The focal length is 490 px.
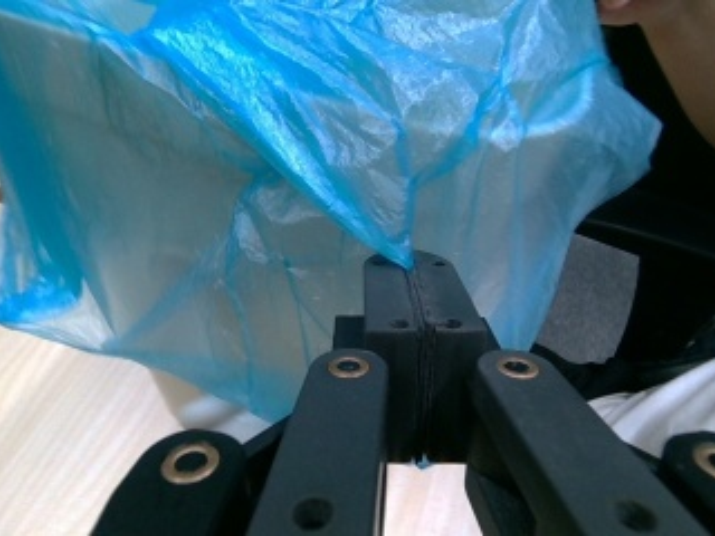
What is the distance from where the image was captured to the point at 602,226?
0.462 m

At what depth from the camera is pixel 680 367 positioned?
0.413 meters

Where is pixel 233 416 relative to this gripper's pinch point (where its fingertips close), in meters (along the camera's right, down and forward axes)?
(-0.103, 0.102, 0.246)

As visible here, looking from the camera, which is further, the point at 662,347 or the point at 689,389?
the point at 662,347

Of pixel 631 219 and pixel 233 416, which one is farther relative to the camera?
pixel 631 219

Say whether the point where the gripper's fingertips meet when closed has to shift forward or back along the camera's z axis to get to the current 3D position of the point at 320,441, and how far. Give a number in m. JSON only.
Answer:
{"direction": "back", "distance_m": 0.055}

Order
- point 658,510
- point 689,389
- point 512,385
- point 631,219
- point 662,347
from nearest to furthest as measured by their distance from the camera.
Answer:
point 658,510
point 512,385
point 689,389
point 631,219
point 662,347

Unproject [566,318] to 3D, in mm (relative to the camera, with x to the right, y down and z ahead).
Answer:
(552, 133, 1270)

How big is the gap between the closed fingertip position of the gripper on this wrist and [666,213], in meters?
0.475

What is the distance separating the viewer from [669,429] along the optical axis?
1.152ft

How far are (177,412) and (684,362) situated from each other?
16.48 inches

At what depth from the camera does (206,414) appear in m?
0.359

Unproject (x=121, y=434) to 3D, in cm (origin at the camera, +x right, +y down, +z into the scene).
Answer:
(-16.7, 11.8, 34.5)

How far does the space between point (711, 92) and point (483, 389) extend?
1.374 feet

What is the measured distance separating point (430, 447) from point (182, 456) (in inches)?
1.77

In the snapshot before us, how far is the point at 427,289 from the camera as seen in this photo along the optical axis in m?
0.099

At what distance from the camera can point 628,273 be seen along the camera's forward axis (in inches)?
55.53

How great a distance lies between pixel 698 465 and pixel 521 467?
0.066 feet

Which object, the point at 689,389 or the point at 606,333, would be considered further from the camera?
the point at 606,333

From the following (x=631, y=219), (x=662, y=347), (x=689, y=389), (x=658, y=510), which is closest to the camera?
(x=658, y=510)

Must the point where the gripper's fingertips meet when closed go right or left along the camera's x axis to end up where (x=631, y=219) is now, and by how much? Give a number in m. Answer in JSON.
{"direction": "right", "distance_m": 0.254}

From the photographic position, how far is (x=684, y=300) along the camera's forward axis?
48.9 centimetres

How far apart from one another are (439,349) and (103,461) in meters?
0.332

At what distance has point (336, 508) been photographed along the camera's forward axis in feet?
0.160

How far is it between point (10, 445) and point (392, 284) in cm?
35.5

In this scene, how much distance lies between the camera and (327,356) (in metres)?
0.077

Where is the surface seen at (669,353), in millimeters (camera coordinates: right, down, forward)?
(344, 95, 526)
